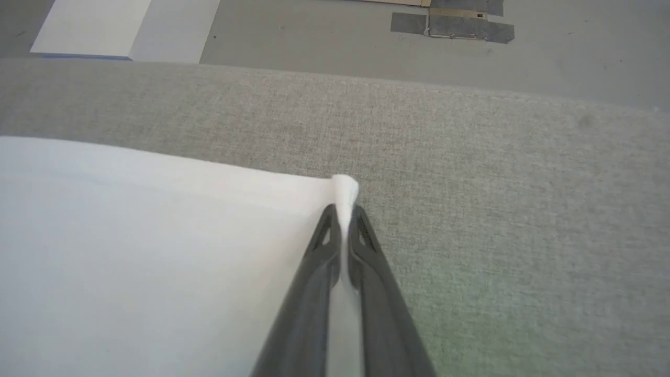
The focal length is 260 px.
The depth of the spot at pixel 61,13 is 43.7 centimeters.
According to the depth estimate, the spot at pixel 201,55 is 57.7 centimeters from the camera.
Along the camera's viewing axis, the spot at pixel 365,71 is 52.8 centimeters out.
